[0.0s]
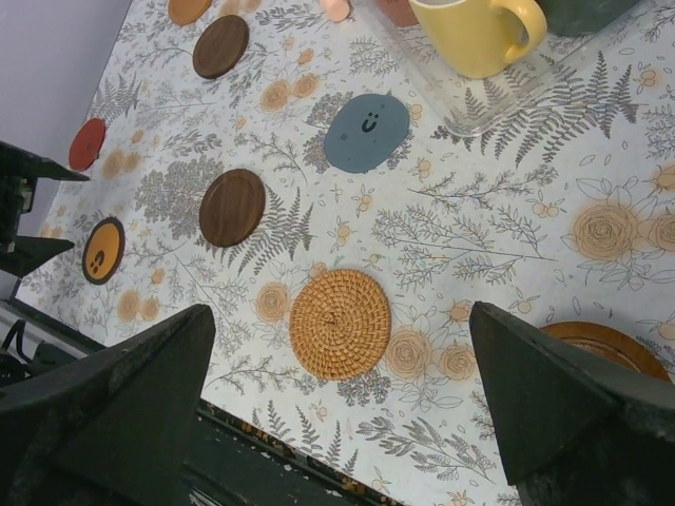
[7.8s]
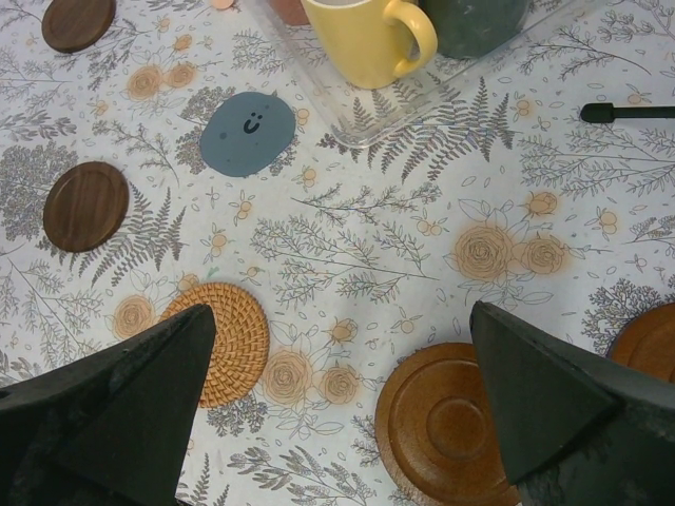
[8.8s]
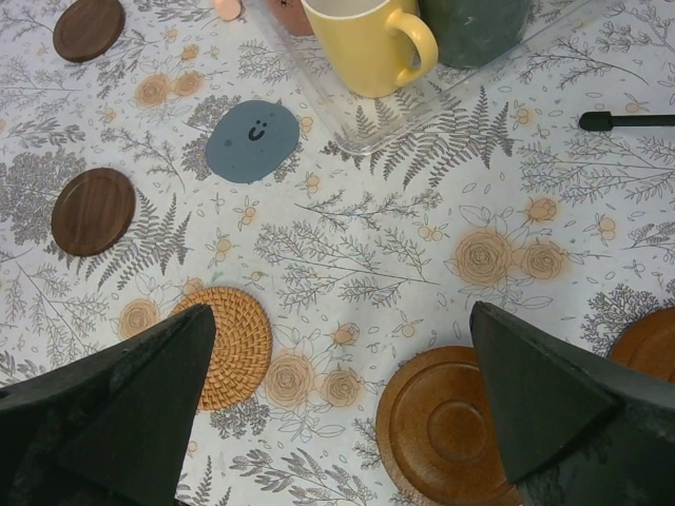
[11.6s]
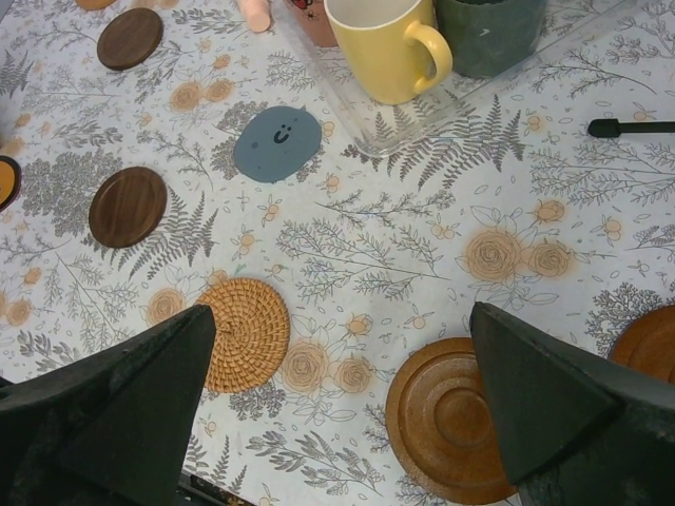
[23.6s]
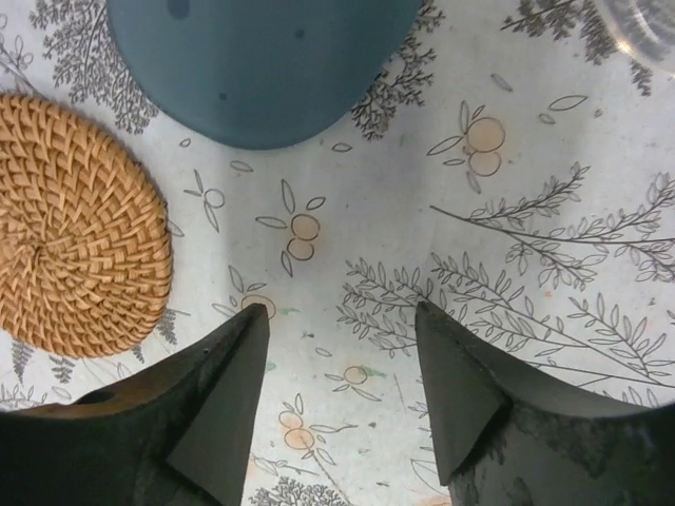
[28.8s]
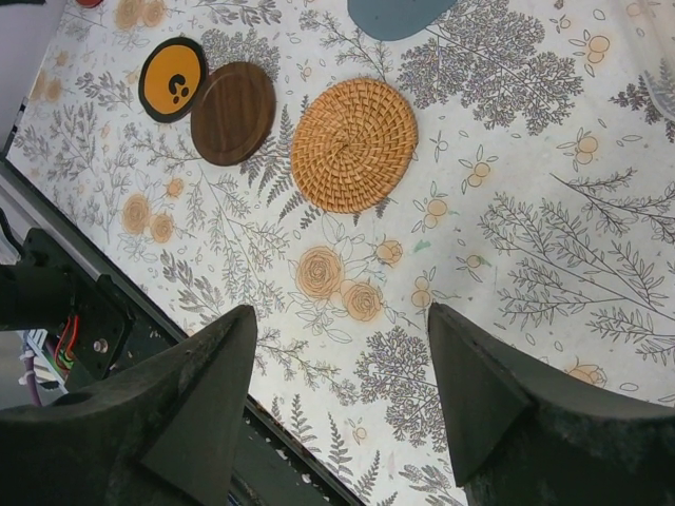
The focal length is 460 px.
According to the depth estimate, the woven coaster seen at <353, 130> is 330 mm from the camera.
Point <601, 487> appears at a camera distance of 54 mm.
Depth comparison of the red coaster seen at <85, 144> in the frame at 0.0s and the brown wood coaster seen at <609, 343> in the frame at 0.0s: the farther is the red coaster.
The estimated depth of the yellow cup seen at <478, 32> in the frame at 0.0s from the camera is 336 mm.
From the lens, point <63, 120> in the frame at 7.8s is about 471 mm away.
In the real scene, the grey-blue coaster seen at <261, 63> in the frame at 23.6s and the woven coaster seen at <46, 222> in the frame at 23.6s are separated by 96 mm, point to point.
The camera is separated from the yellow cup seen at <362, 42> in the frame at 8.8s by 323 mm.
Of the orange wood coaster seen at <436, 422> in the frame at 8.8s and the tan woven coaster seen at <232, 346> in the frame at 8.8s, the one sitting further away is the tan woven coaster.
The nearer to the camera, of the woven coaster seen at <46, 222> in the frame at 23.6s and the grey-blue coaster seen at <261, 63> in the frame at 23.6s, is the grey-blue coaster.
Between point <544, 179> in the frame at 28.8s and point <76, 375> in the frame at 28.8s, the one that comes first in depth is point <544, 179> in the frame at 28.8s.
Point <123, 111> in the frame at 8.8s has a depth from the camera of 470 mm.
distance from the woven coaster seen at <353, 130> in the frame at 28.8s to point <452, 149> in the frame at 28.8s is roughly 74 mm
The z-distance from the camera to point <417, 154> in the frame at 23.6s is 132 mm.
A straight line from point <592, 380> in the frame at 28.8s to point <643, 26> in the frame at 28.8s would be 201 mm long.
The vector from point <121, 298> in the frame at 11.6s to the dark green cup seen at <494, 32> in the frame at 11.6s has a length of 399 mm.
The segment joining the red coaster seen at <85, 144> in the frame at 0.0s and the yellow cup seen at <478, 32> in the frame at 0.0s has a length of 602 mm.
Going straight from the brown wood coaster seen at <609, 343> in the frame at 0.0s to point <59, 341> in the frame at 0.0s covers 624 mm.
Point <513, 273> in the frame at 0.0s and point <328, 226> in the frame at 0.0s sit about 175 mm from each other.
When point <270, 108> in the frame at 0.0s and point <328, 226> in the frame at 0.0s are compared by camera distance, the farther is point <270, 108> in the frame at 0.0s.
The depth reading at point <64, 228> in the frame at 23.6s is 160 mm.
